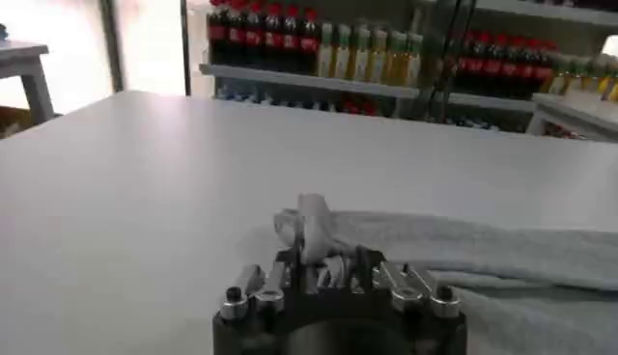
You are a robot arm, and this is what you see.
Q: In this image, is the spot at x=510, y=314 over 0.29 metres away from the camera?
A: No
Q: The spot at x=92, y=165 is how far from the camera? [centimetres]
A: 32 centimetres.
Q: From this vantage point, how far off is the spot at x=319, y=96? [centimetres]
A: The spot at x=319, y=96 sits about 155 centimetres away.
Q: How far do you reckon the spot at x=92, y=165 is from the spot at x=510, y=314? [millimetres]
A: Close to 371 millimetres.
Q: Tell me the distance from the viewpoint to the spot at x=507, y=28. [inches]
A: That's 60 inches.
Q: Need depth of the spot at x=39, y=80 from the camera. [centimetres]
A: 91 centimetres, roughly.
